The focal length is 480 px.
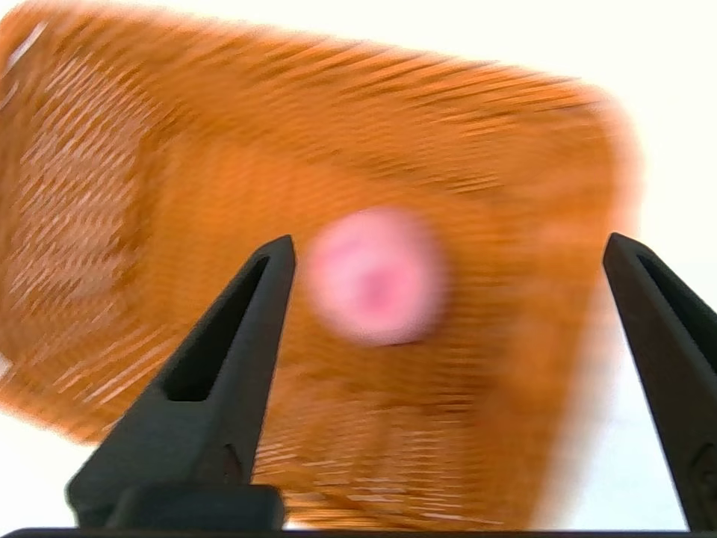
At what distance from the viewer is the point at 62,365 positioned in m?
0.32

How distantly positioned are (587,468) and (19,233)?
0.37 m

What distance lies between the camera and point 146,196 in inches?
13.75

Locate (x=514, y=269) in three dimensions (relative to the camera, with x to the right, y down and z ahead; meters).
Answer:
(0.092, 0.000, 0.277)

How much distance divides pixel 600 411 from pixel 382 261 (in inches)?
6.16

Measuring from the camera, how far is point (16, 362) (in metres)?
0.31

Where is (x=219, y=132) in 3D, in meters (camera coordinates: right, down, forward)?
(-0.093, -0.093, 0.338)

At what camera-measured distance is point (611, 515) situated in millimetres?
270

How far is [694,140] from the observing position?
25.3cm

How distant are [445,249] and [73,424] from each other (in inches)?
9.42

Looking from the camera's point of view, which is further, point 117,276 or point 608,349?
point 117,276

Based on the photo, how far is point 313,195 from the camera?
12.67 inches

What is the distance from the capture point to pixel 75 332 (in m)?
0.33

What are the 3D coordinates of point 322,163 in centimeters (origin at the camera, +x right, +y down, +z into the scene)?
(-2.3, -6.9, 31.9)

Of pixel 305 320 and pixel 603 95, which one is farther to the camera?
pixel 305 320

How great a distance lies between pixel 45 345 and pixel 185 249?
10.1 centimetres

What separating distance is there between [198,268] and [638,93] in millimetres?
303

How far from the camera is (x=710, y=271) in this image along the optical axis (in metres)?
0.25

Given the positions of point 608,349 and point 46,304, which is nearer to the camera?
point 608,349

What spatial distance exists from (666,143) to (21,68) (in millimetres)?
369

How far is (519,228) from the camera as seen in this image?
27.6 centimetres
